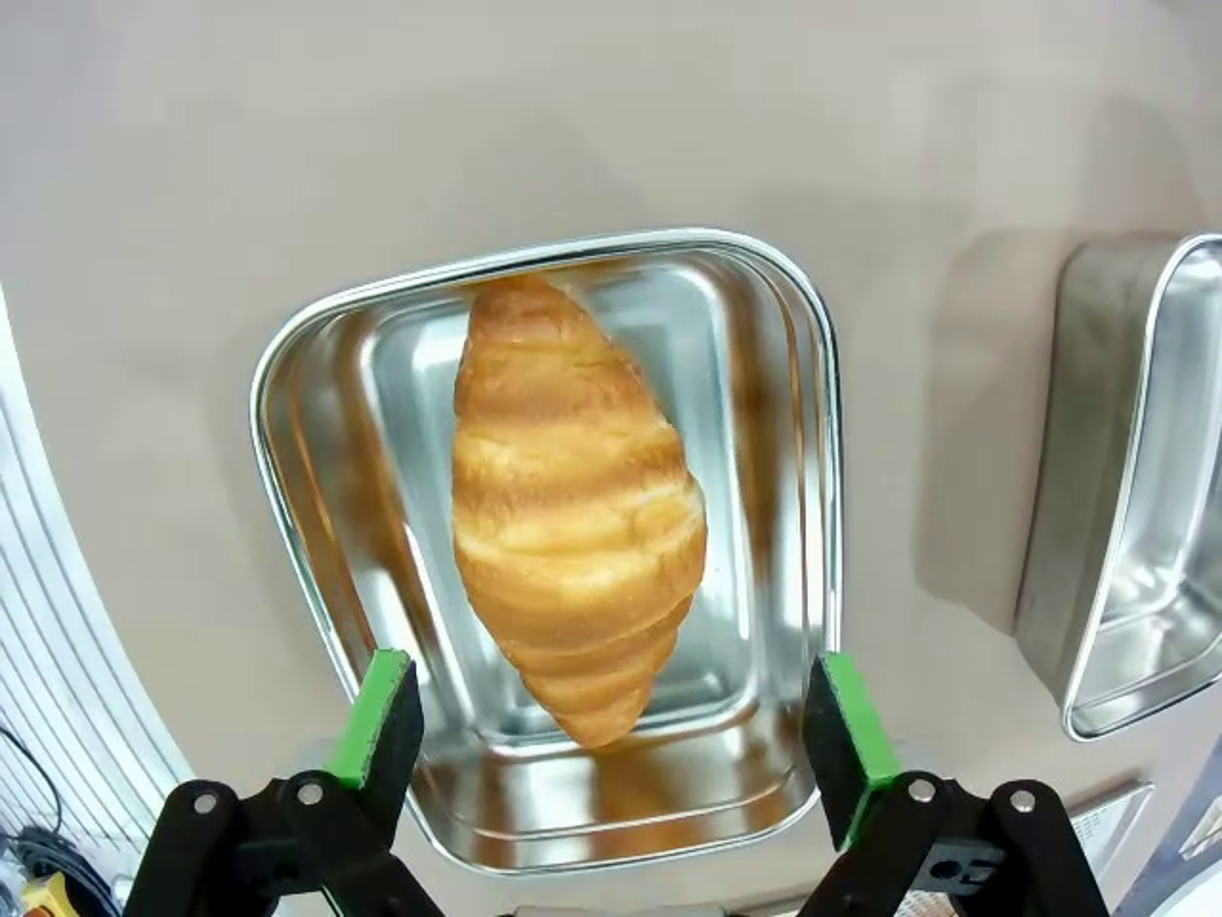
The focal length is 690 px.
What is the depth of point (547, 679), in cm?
18.9
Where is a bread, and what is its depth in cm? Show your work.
Position in the image: (579, 501)
Endpoints: (453, 511), (703, 511)
Apparent span = 703 - 453 = 250 px
Physical span ≈ 6.4 cm
Depth = focal length * physical span / apparent span = 690 * 6.4 / 250 = 17.7 cm
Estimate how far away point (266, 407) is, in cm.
13.5
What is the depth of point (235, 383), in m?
0.190
